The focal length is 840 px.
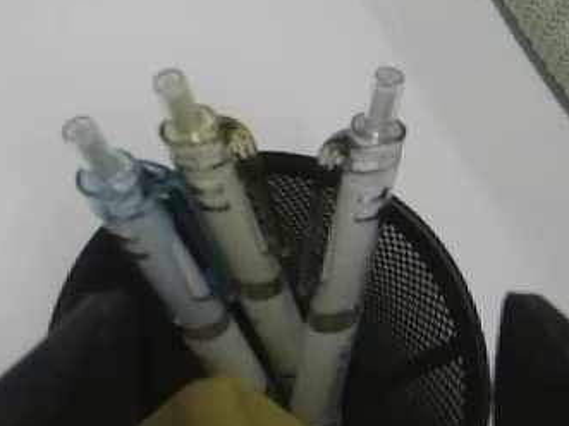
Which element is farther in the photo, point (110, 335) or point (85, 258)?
point (85, 258)

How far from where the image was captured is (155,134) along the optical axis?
0.900 feet

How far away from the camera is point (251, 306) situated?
0.179 m

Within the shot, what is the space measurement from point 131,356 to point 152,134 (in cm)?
16.5

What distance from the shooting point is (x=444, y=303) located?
17.5cm

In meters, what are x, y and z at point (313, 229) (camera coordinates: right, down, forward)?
(0.006, 0.003, 0.168)

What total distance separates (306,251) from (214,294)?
0.021 metres

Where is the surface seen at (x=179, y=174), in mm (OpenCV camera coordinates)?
(-19, -7, 154)

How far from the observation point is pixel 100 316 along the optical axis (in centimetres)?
10.9

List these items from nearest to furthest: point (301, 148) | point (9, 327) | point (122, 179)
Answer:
point (122, 179) → point (9, 327) → point (301, 148)

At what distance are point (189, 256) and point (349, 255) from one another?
31 mm

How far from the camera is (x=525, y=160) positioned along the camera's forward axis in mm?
296

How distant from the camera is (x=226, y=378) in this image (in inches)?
6.95

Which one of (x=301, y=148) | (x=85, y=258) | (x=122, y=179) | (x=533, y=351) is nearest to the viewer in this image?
(x=533, y=351)

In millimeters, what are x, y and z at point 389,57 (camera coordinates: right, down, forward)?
(38, -56, 300)

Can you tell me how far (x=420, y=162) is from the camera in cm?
28.9

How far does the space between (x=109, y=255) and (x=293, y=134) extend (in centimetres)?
12.7

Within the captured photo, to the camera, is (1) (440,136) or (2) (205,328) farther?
(1) (440,136)

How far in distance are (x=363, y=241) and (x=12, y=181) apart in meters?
0.140

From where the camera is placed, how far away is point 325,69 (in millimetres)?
294

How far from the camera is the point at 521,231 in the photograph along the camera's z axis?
28.7cm

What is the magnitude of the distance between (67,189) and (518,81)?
0.538 feet

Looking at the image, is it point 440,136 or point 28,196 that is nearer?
point 28,196
